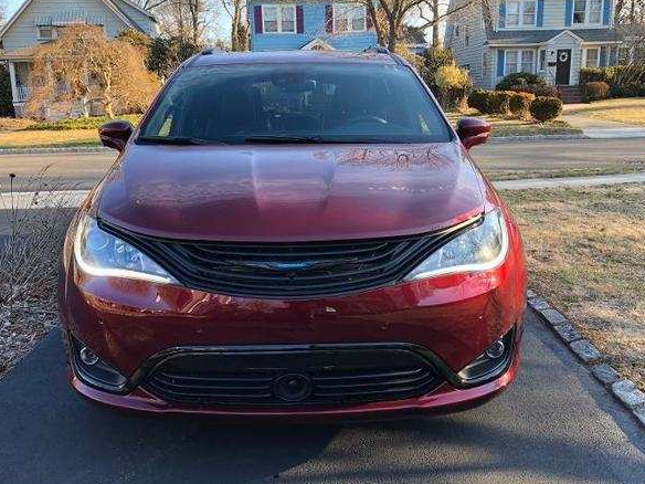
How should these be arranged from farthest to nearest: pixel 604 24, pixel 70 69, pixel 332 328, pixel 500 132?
pixel 604 24 > pixel 70 69 > pixel 500 132 > pixel 332 328

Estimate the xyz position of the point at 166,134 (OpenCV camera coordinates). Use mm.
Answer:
(-892, -615, 3662)

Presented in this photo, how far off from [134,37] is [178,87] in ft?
87.8

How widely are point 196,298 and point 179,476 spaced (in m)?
0.84

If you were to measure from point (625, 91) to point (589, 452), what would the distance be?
120 feet

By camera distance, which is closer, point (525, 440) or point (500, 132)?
point (525, 440)

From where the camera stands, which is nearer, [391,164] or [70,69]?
[391,164]

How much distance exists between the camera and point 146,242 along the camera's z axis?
2.43m

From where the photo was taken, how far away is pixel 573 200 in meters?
7.90

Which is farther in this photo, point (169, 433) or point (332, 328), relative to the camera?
point (169, 433)

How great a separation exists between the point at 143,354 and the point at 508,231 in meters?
1.58

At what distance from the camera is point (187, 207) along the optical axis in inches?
99.5

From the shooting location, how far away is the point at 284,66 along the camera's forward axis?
4253 millimetres

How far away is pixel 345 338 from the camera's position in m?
2.34

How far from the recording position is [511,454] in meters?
2.80

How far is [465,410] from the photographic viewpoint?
2538mm

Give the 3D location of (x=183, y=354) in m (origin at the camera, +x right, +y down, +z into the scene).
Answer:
(-0.51, 0.41, 2.36)

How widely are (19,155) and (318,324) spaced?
1636 cm

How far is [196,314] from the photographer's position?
7.58ft

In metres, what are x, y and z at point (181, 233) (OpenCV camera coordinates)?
(-0.52, -0.03, 2.38)

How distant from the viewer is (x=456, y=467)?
270 centimetres

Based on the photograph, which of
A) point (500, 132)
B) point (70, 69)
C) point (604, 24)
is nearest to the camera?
point (500, 132)

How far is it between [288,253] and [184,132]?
165 cm
